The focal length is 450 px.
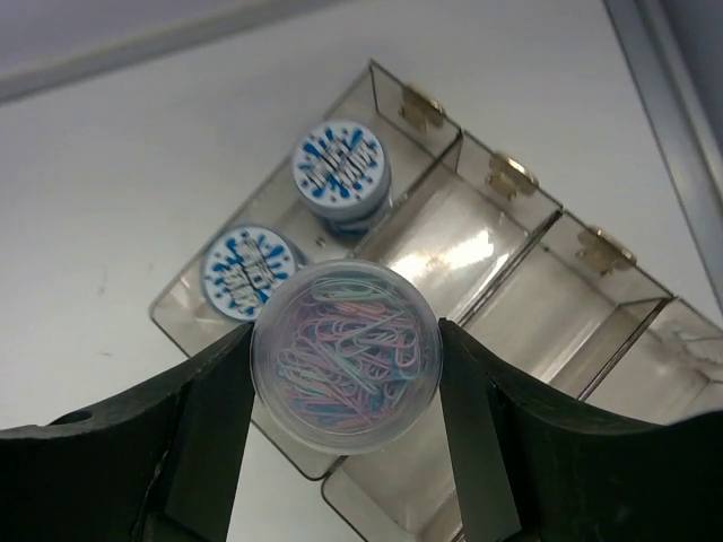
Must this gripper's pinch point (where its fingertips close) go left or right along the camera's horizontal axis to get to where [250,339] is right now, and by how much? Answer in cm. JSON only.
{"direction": "left", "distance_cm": 2.9}

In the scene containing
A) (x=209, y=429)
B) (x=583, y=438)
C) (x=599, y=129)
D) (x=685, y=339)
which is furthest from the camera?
(x=599, y=129)

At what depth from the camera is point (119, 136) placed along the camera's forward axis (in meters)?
0.377

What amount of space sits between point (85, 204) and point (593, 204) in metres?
0.407

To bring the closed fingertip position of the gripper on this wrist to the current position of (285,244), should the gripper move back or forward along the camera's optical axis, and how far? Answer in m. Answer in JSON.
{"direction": "forward", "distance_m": 0.124}

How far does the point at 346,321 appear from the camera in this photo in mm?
142

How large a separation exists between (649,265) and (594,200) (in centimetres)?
6.1

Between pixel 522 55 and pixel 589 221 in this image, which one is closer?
pixel 589 221

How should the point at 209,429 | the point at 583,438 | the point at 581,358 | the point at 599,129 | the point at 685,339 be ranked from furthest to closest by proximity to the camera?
the point at 599,129 → the point at 581,358 → the point at 685,339 → the point at 209,429 → the point at 583,438

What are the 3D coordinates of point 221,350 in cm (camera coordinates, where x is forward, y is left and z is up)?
(11.5, 3.7, -2.0)

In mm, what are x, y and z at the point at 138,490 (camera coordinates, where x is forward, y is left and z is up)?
(70, 36, -34)

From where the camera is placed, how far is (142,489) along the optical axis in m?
0.071

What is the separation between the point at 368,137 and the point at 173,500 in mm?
238

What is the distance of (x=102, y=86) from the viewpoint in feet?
1.267

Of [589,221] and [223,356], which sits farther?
[589,221]

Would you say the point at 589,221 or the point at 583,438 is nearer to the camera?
the point at 583,438

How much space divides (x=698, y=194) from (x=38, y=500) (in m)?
0.413

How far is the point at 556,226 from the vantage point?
0.292 m

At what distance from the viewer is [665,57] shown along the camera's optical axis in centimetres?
35.6

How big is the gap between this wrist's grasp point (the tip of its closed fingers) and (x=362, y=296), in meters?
0.015

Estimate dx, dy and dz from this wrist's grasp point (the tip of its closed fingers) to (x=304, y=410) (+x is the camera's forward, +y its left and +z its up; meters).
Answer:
(-0.010, 0.013, -0.023)

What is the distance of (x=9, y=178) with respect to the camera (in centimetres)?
37.9

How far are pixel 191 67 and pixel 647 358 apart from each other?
1.401 ft

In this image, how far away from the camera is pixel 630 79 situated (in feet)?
1.141

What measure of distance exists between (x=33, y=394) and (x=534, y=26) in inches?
19.61

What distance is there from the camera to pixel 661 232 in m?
0.325

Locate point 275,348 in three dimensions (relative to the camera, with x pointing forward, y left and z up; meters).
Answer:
(0.141, 0.028, -0.023)
